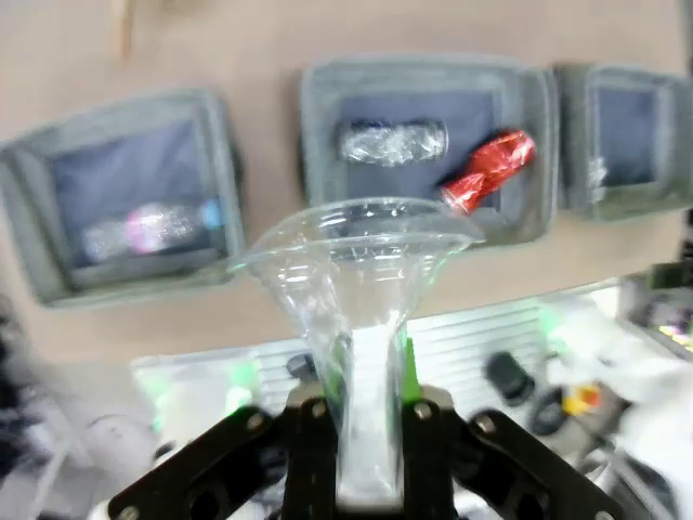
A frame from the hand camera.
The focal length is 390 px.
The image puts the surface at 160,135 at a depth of 16 in.
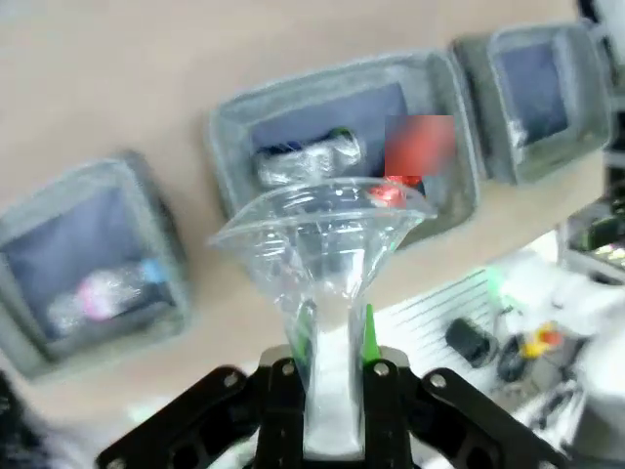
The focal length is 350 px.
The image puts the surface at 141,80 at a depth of 14 in.
